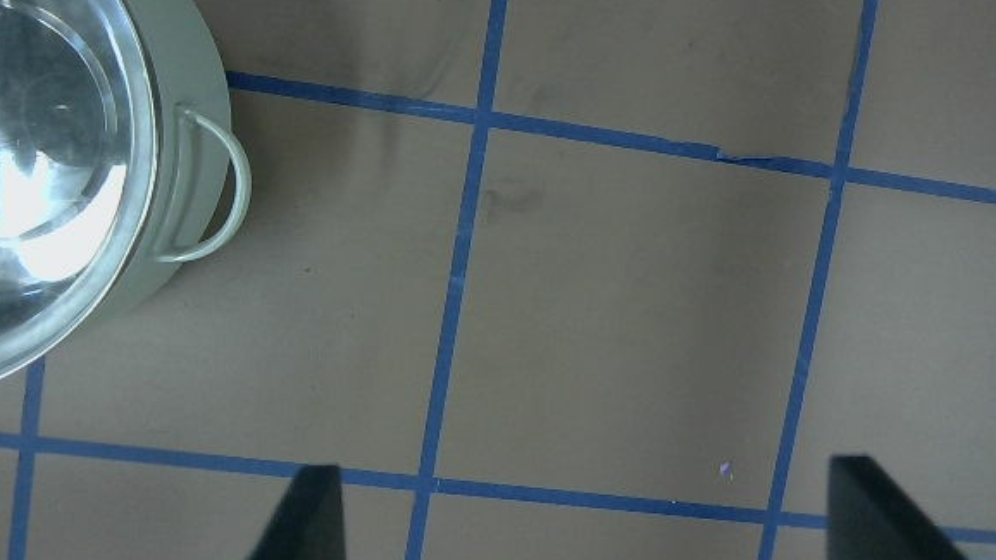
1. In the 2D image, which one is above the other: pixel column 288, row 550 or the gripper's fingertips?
the gripper's fingertips
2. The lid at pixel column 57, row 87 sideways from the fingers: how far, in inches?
left 9.7in
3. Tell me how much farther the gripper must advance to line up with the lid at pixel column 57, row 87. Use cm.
around 25.1cm
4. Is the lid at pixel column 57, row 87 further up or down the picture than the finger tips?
up
